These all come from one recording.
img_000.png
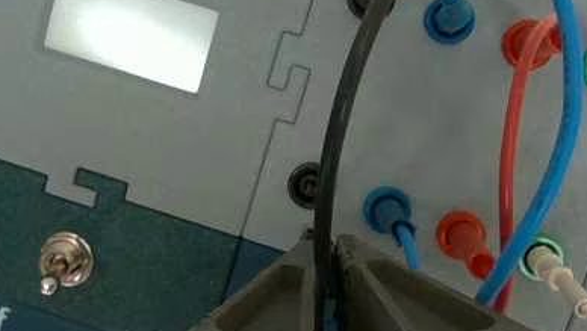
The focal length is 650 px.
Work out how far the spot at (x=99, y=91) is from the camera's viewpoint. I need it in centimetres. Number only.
19.1
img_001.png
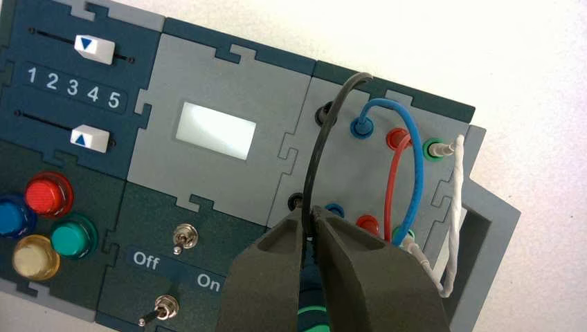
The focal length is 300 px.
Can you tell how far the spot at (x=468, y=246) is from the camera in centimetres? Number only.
19.1
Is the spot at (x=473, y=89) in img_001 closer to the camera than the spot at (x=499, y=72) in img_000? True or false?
False.
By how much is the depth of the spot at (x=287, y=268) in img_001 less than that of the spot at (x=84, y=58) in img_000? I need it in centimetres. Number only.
11.1
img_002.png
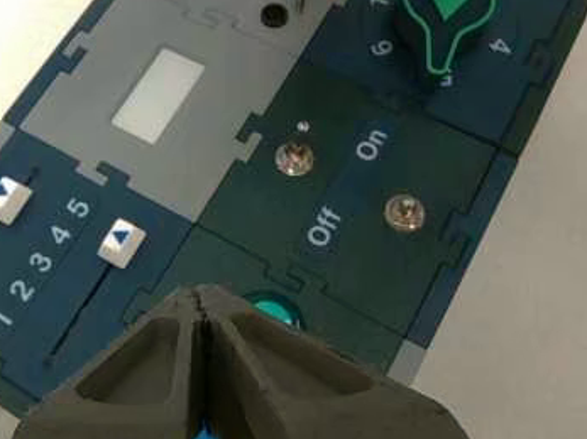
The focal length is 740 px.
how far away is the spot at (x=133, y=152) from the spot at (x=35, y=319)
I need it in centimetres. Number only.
8.8
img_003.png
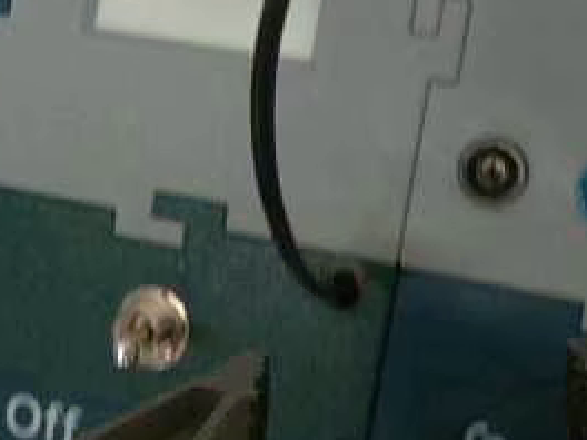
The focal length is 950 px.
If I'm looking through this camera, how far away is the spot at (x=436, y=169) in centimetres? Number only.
18.4
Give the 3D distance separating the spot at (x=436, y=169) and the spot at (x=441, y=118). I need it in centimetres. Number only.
1.0
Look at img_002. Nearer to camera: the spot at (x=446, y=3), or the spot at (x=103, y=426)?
spot at (x=103, y=426)
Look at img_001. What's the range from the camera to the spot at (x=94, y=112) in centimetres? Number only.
19.3
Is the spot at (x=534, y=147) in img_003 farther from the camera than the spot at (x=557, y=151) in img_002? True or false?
False.
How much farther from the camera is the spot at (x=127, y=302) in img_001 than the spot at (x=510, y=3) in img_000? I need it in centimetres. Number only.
2.8
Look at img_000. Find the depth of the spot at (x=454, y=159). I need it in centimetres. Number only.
18.4
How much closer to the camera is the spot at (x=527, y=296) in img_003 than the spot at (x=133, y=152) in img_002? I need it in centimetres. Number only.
15.3
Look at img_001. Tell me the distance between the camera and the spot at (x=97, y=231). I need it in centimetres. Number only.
20.1
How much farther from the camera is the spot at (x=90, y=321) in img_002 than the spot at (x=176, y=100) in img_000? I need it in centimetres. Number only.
11.4
